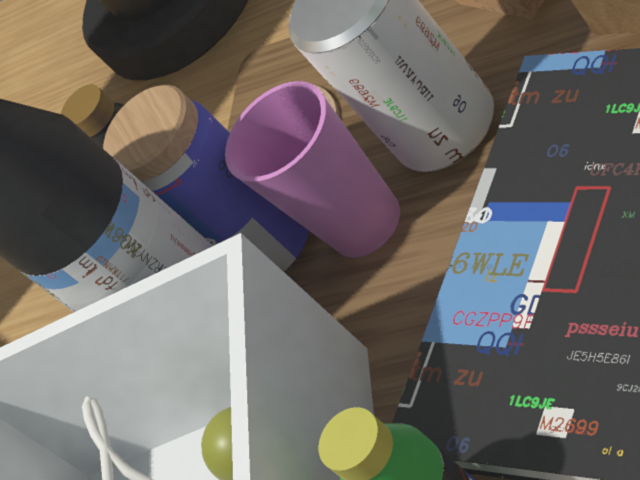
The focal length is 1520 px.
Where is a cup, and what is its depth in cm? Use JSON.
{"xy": [318, 176], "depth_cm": 81.0}
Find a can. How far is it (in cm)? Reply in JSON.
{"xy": [397, 76], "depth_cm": 81.0}
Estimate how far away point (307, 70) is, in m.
0.991
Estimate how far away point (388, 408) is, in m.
0.799
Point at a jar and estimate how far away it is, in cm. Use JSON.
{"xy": [197, 173], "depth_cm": 82.8}
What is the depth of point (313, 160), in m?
0.802
